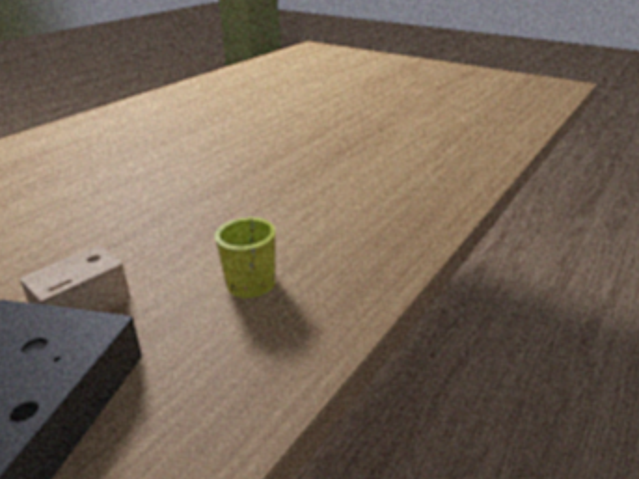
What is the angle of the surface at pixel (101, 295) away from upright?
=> 0°
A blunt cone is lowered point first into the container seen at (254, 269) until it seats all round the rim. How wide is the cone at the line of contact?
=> 0.045 m
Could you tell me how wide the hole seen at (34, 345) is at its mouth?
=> 0.016 m
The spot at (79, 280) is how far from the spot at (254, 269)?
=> 0.139 m
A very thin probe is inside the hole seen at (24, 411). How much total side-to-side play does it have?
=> 0.016 m
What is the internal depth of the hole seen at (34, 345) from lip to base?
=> 0.004 m
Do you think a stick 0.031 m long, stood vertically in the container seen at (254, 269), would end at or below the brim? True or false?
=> true
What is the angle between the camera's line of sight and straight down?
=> 57°
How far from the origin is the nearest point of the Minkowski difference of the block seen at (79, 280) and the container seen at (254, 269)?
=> 0.078 m
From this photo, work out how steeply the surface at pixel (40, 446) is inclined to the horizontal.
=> 89°
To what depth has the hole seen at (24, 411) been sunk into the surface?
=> 0.009 m
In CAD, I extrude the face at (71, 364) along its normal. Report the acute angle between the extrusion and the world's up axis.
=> 0°
